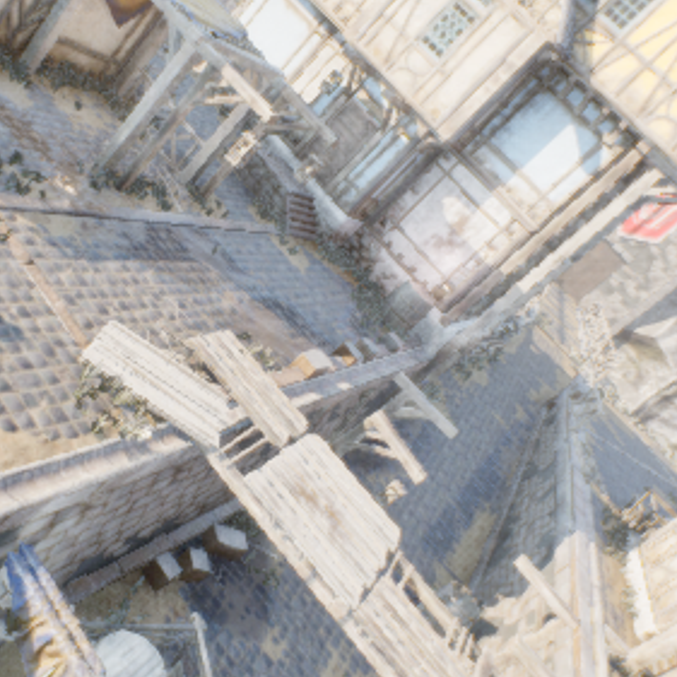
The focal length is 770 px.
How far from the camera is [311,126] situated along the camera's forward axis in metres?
14.8

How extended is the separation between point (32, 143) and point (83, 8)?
12.6 ft

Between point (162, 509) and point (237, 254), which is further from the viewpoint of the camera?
point (237, 254)

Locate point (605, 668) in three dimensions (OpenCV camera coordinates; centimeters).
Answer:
(442, 562, 1409)

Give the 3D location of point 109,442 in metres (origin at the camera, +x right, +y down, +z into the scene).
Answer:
(-2.63, 1.17, 8.45)

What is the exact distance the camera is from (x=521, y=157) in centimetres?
1939

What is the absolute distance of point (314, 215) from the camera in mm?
20117

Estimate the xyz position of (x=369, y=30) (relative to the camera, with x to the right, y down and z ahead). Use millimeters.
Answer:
(652, -7768, 19583)

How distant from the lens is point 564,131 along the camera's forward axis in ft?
62.3

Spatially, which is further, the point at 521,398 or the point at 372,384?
the point at 521,398

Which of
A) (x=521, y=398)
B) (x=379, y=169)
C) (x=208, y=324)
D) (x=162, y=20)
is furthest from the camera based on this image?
(x=521, y=398)

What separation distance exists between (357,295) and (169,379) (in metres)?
9.82

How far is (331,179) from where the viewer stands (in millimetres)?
20201

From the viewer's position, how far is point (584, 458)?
23.8 metres

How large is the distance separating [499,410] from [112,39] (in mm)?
18329

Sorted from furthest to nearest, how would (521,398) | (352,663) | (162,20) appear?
(521,398)
(162,20)
(352,663)

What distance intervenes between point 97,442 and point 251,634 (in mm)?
6355

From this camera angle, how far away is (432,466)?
22.8 metres

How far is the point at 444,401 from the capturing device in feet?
84.7

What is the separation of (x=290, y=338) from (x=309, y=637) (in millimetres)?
5547

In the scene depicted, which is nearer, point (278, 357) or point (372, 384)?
point (278, 357)

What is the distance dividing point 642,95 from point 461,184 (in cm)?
432

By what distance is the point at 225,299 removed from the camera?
13589mm
